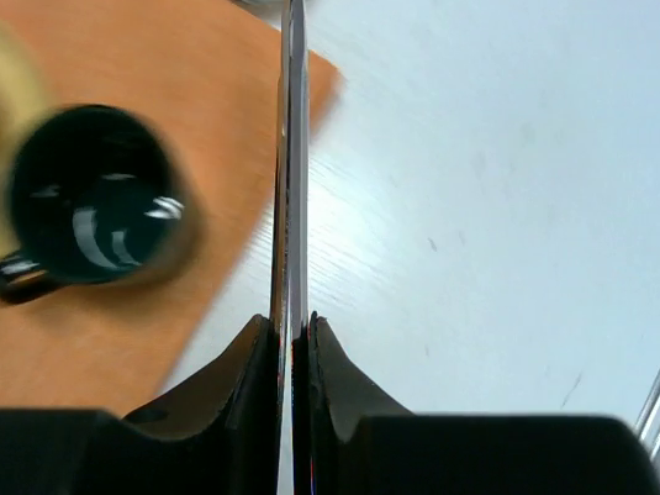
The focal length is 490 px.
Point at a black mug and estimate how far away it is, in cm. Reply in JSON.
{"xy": [101, 207], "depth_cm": 29.5}
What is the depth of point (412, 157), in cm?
34.3
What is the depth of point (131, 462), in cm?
4.2
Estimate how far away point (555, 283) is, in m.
0.348
